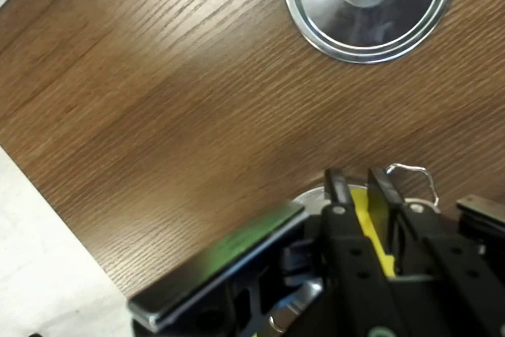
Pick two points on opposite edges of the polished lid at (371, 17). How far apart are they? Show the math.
Physical size ≈ 8.7 cm
Edge pixels: (291, 17), (442, 17)
Size in the image = 442 - 291 = 151 px
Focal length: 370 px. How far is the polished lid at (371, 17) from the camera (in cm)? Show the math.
Distance = focal length * physical size / size in the image = 370 * 8.7 / 151 = 21.3 cm
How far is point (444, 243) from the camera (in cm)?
10.1
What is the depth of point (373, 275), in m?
0.09
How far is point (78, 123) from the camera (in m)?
0.26
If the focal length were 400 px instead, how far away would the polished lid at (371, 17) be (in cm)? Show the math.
Distance = focal length * physical size / size in the image = 400 * 8.7 / 151 = 23.0 cm
